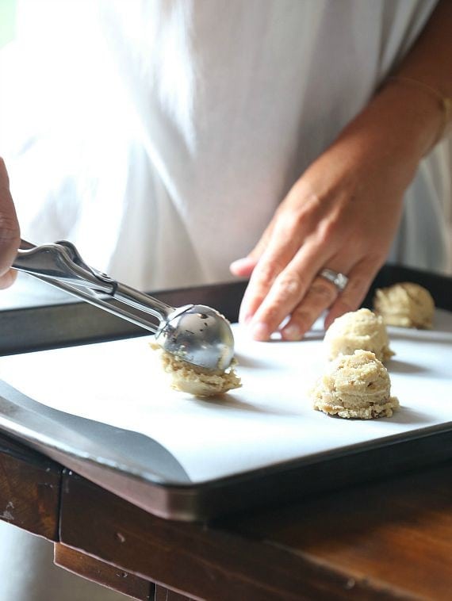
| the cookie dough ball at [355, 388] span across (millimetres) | 43 |
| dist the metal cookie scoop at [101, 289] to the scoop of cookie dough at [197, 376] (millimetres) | 77 |
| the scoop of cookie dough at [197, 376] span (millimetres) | 56 |
